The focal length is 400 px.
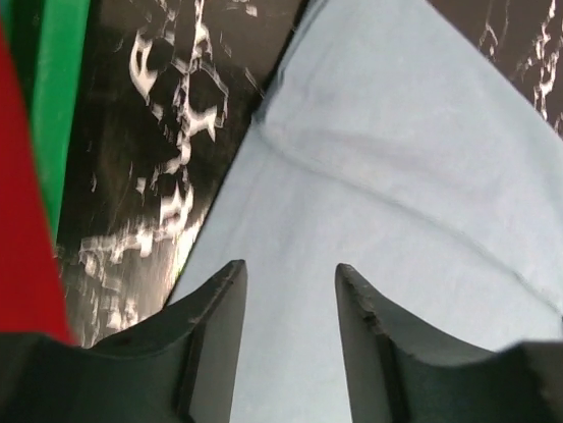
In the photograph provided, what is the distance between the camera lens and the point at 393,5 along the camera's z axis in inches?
9.55

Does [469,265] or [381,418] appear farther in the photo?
[469,265]

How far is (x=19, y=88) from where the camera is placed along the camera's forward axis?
0.409 ft

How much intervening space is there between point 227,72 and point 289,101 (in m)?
0.038

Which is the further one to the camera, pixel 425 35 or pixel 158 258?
pixel 425 35

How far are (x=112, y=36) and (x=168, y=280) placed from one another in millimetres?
126

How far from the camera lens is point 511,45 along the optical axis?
291 mm

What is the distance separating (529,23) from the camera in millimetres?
294

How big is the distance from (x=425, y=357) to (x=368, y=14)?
224 mm

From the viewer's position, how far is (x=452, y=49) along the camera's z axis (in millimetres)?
267

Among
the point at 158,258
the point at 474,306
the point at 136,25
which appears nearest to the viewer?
the point at 136,25

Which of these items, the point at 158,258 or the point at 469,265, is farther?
the point at 469,265

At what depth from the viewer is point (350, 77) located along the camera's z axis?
23.8 centimetres

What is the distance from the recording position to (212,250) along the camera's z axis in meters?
0.228

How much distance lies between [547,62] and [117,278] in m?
0.352

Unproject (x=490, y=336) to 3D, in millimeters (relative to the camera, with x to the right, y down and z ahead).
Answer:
(191, 115, 351)

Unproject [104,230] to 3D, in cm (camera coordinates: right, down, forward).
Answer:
(-9.0, 1.0, 20.4)

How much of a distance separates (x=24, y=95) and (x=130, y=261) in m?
0.108

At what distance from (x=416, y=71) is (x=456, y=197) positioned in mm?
97

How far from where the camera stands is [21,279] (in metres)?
0.131

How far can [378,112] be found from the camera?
9.85 inches

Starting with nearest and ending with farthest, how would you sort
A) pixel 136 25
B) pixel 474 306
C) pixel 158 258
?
pixel 136 25, pixel 158 258, pixel 474 306

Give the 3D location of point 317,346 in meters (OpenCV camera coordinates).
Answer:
(0.025, 0.094, 0.274)
